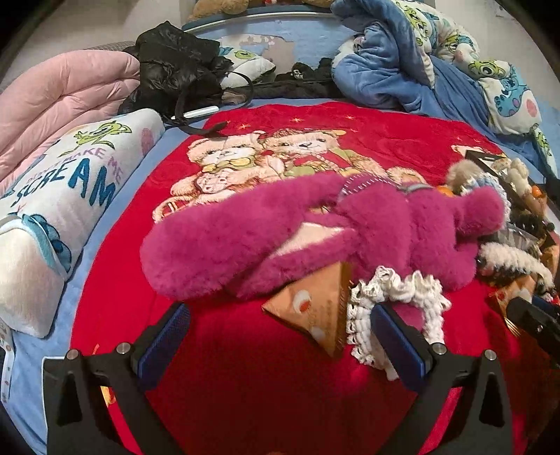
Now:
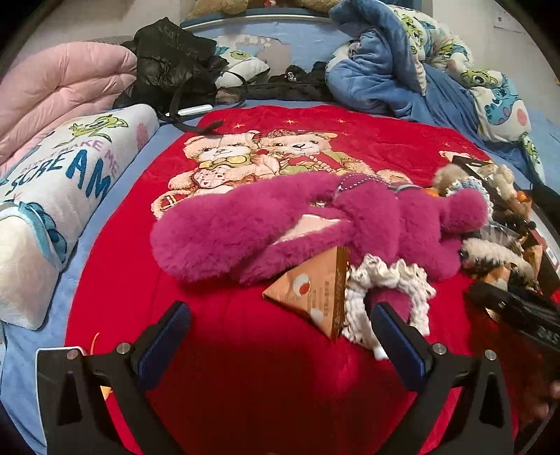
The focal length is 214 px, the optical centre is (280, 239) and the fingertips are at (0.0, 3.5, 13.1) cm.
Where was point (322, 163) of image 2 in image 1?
[329, 162]
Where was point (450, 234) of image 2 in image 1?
[466, 238]
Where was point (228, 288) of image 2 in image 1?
[226, 301]
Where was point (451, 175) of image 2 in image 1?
[465, 170]
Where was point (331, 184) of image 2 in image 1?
[334, 188]
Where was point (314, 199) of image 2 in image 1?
[315, 205]
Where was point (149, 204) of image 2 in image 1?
[151, 212]
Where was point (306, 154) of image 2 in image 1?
[313, 153]
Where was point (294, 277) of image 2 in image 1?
[295, 293]
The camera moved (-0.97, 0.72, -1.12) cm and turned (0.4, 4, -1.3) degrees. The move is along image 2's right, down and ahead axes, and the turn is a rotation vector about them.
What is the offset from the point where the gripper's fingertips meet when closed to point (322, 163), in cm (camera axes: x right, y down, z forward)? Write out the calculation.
In image 1: (329, 162)
Lens distortion: small
Corrected for the turn = (329, 162) rotated by (-0.4, -4, 1.3) degrees = (315, 166)
Parallax in x = 315 − 322 = -7 px, too small to triangulate
Depth ≈ 28.5 cm
Right of the camera ≈ 5.9 cm
Down from the camera ≈ -10.6 cm
From the fingertips = (right, down, depth) − fingertips = (5.9, -10.6, 28.5) − (0.0, 3.5, 13.1) = (5.9, -14.1, 15.4) cm
Between the fingers? no
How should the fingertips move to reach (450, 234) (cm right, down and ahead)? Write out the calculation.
In image 1: (466, 238)
Lens distortion: too large to triangulate
Depth ≈ 14.7 cm
Right of the camera ≈ 15.2 cm
Down from the camera ≈ -0.4 cm
From the fingertips = (right, down, depth) − fingertips = (15.2, -0.4, 14.7) − (0.0, 3.5, 13.1) = (15.2, -3.9, 1.6) cm
Between the fingers? no
